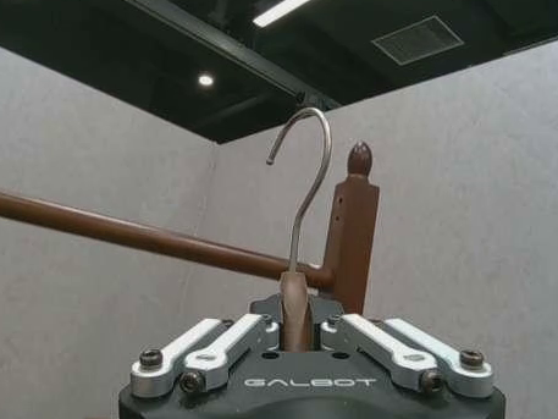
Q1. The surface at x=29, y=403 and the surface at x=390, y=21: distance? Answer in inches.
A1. 134.6 in

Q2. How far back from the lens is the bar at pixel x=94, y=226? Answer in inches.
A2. 16.5 in

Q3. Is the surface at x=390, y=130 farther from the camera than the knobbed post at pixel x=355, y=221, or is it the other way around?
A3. the surface at x=390, y=130

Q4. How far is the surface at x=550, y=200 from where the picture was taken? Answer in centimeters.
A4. 113.9 cm

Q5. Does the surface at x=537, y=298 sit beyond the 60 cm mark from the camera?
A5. yes

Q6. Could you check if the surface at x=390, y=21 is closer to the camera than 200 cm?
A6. no

